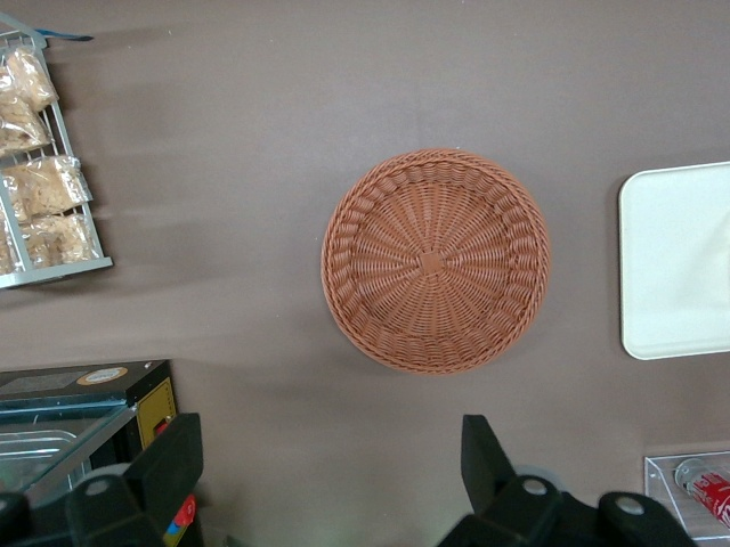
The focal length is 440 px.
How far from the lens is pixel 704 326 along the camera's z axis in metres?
0.625

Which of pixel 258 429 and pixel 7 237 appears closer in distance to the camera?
pixel 7 237

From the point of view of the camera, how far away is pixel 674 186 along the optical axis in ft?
1.949

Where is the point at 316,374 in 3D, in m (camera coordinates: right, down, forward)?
(-0.076, 0.140, 0.651)

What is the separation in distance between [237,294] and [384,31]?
0.408 metres

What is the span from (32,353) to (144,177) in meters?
0.320

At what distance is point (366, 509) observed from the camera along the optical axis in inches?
26.97

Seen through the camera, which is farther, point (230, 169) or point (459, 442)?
point (459, 442)

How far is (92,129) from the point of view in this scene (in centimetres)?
60.1

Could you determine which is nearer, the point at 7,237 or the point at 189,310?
the point at 7,237

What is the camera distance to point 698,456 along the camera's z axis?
656 mm

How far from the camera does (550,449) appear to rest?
66.2 centimetres

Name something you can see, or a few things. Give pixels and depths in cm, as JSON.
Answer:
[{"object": "basket", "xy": [435, 260], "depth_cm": 60.5}, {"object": "tray", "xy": [680, 262], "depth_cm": 61.1}]

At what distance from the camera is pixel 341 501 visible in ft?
2.244

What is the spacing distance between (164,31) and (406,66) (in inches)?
12.68

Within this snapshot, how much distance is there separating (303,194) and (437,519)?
534 millimetres

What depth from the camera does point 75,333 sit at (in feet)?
2.130

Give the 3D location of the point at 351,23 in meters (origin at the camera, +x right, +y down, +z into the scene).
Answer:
(-0.021, -0.333, 0.572)
